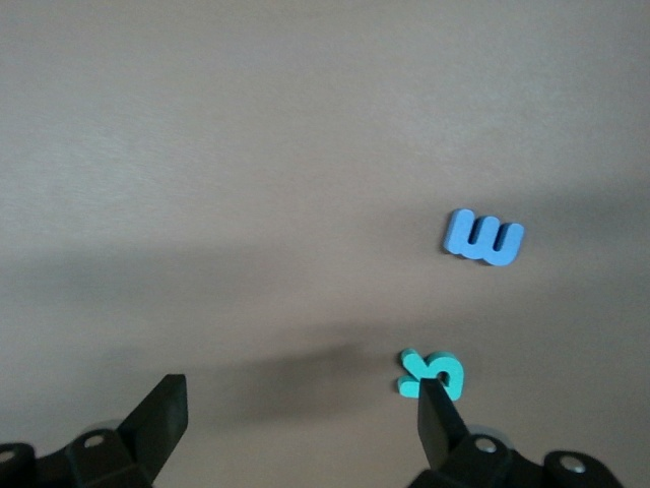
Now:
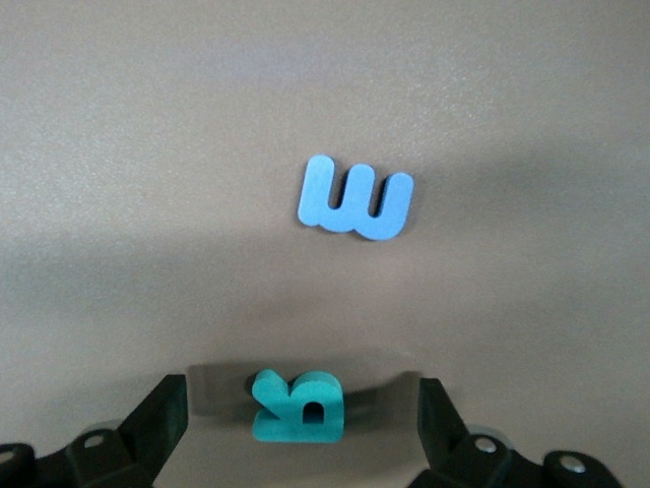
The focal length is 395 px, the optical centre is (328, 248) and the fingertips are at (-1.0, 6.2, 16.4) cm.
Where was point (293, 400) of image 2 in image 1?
[430, 370]
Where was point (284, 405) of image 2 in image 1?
[424, 373]
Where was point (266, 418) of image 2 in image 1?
[410, 381]
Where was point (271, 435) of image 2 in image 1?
[411, 393]
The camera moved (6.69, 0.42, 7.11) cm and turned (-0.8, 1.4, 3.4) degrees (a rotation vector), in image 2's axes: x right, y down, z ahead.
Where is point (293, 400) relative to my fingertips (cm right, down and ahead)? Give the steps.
Same point in image 1: (430, 370)
Lens distortion: small
Corrected for the turn = (430, 370) rotated by (0.8, -1.4, -3.4) degrees = (426, 357)
Parallax in x = 426 − 293 = 133 px
Pixels from centre = 426 − 328 = 98 px
Depth = (focal length × move right − pixels from centre × move ahead) / parallax = (395 × 6.69 − 98 × 7.11) / 133 = (2642.55 − 696.78) / 133 = 1945.77 / 133 = 14.6 cm
Right of the camera = (x − centre x) × depth / focal length = (293 − 328) × 14.6 / 395 = -1.3 cm
Down from the camera = (y − centre y) × depth / focal length = (400 − 248) × 14.6 / 395 = 5.6 cm
From the fingertips = (right, down, depth) − fingertips = (-1.3, 5.6, 14.6) − (-1.0, 6.2, 16.4) = (-0.3, -0.6, -1.8) cm
Would the fingertips close on that exact spot? yes
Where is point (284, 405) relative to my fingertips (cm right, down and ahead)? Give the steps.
Same point in image 1: (424, 373)
Lens distortion: small
Corrected for the turn = (424, 373) rotated by (0.8, -1.4, -3.4) degrees = (420, 361)
Parallax in x = 420 − 284 = 136 px
Pixels from centre = 420 − 328 = 92 px
Depth = (focal length × move right − pixels from centre × move ahead) / parallax = (395 × 6.69 − 92 × 7.11) / 136 = (2642.55 − 654.12) / 136 = 1988.43 / 136 = 14.6 cm
Right of the camera = (x − centre x) × depth / focal length = (284 − 328) × 14.6 / 395 = -1.6 cm
Down from the camera = (y − centre y) × depth / focal length = (405 − 248) × 14.6 / 395 = 5.8 cm
From the fingertips = (right, down, depth) − fingertips = (-1.6, 5.8, 14.6) − (-1.0, 6.2, 16.4) = (-0.6, -0.4, -1.8) cm
Would the fingertips close on that exact spot? yes
